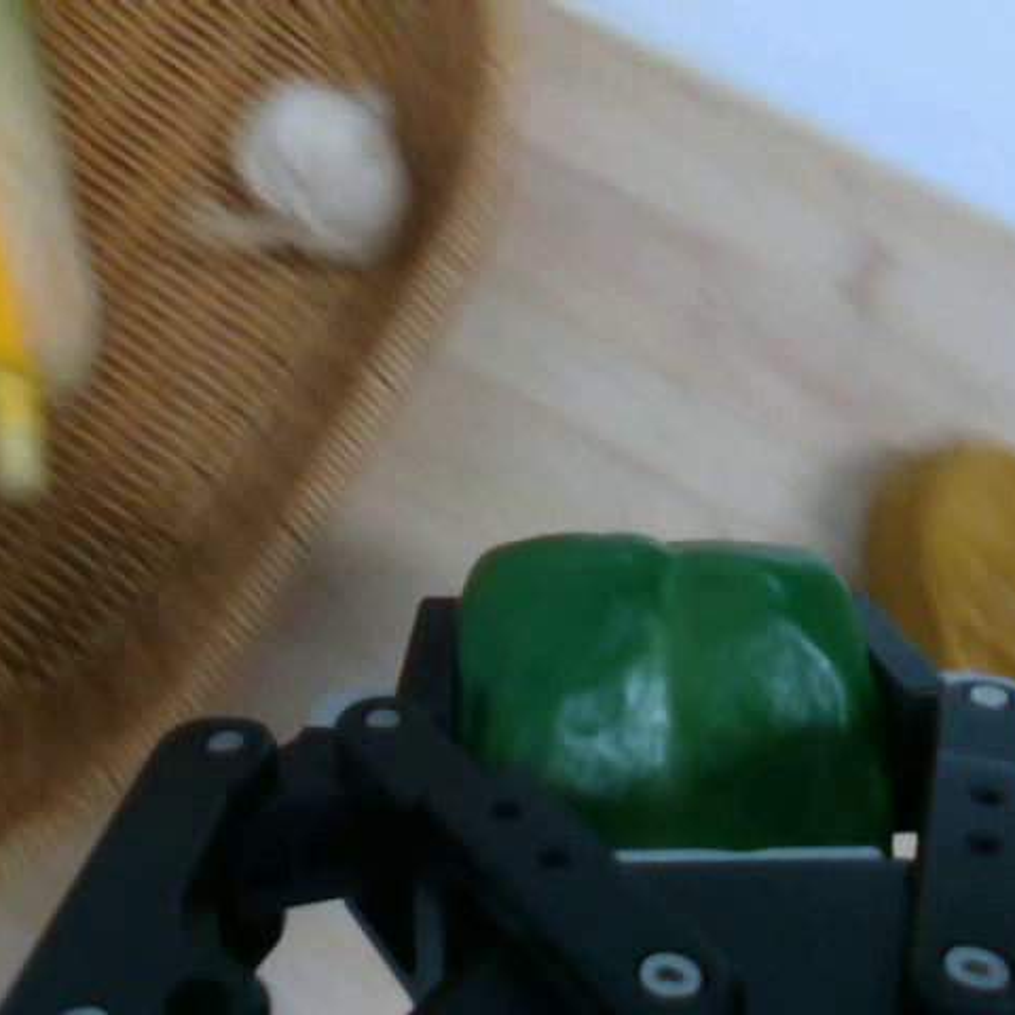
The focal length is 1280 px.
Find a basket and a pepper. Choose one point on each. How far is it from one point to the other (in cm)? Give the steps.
Basket: at (174, 529), depth ≈ 39.0 cm
Pepper: at (665, 686), depth ≈ 15.4 cm
Offset across the image ≈ 10.7 cm
Depth offset = 39.0 - 15.4 = 23.6 cm
Distance = sqrt(offset across the image^2 + depth offset^2) = sqrt(10.7^2 + 23.6^2) = 25.9 cm
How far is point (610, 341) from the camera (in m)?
0.400
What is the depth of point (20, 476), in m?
0.366
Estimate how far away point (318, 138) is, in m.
0.361
